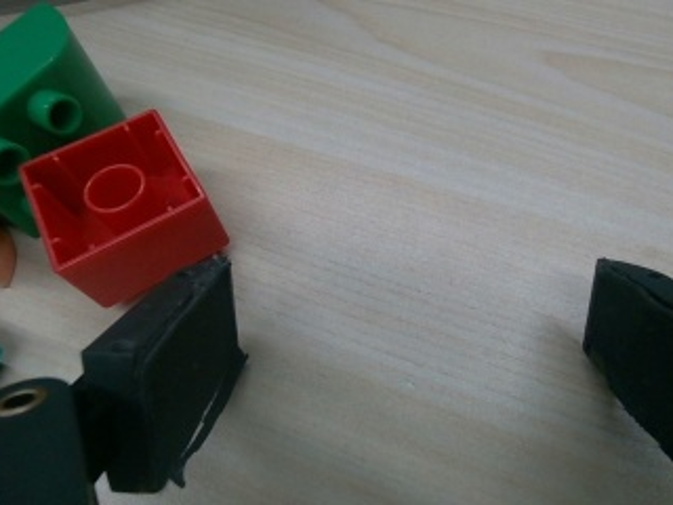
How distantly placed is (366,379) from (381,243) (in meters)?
0.035

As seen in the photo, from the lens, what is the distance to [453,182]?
0.408ft

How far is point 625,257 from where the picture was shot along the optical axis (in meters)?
0.110

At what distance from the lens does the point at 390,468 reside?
9.1 centimetres

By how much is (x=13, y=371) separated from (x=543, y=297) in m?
0.123

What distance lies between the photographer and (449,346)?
0.102 metres

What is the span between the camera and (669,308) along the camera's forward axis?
0.063 m

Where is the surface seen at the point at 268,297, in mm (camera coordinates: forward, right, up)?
(112, -16, -11)

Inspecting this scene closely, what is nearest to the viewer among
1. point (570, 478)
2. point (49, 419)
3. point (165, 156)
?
point (49, 419)

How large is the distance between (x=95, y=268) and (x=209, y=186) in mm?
43

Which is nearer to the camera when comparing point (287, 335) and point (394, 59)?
point (287, 335)

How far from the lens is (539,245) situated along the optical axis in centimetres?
11.3

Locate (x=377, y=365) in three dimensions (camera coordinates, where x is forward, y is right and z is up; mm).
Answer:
(102, 9, -25)

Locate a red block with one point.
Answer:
(120, 207)

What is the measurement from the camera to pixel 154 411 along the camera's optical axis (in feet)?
0.206

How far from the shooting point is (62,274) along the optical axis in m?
0.092

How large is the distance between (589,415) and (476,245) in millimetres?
46

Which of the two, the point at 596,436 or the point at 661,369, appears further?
the point at 596,436
